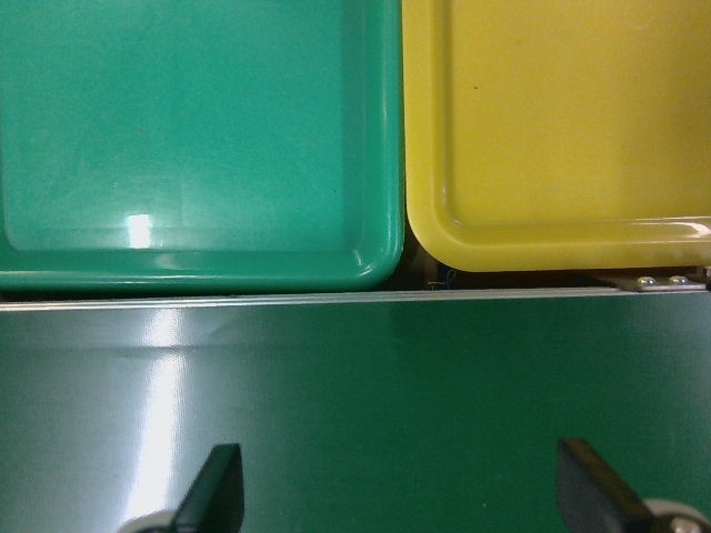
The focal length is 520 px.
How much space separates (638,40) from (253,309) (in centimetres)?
25.3

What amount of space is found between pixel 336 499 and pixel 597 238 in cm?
18.7

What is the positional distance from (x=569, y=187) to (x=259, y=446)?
8.49 inches

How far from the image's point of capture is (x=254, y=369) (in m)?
0.236

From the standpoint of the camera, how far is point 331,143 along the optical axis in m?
0.293

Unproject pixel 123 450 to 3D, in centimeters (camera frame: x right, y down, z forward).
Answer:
(-10.9, 8.6, 24.1)

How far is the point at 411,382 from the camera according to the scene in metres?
0.235

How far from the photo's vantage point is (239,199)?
11.68 inches

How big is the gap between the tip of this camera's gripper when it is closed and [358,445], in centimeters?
8.3

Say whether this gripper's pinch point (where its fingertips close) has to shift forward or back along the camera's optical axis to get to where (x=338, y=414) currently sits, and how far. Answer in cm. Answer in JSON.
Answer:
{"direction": "forward", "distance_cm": 7.7}

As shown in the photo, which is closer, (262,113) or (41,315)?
(41,315)

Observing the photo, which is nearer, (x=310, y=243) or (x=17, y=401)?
(x=17, y=401)

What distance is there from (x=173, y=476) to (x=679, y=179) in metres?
0.310

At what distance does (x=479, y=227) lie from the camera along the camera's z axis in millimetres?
290

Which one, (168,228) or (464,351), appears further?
(168,228)

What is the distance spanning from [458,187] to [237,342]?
149 mm

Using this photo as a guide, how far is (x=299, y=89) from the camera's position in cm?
29.0

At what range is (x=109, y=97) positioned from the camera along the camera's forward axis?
11.49 inches

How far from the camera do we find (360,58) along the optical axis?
0.287m

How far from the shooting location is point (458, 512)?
24.0 centimetres

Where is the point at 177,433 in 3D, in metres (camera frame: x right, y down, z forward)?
(-0.084, 0.078, 0.240)

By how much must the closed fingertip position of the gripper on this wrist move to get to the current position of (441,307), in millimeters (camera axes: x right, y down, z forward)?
(26, -40, 71)

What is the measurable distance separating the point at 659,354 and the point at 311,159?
0.200 metres

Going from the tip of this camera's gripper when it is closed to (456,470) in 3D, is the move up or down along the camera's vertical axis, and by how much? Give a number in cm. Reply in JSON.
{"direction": "down", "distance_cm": 3.6}

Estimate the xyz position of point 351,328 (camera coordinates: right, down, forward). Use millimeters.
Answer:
(-3, 28, 233)
